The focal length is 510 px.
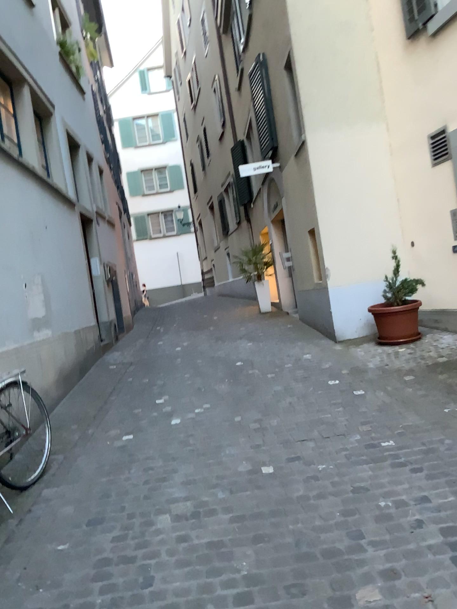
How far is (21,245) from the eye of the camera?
4586mm

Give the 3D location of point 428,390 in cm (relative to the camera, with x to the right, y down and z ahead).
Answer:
(163, 75, 411)

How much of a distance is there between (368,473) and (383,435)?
560 mm

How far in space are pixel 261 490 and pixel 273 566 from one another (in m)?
0.69

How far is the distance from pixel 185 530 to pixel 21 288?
2.85 m

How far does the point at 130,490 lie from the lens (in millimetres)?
3064

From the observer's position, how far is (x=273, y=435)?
365 centimetres

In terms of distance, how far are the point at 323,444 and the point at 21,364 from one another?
2714mm

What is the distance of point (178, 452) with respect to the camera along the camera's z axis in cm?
359

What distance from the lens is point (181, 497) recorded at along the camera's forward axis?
2.88m

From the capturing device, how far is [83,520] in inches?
109

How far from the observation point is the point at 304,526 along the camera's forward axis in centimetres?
242

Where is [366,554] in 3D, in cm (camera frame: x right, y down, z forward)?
(59, 108, 214)

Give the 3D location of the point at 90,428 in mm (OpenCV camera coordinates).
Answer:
(-1195, 1138, 4418)

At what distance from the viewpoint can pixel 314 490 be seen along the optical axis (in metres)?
2.75

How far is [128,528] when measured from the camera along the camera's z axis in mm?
2619
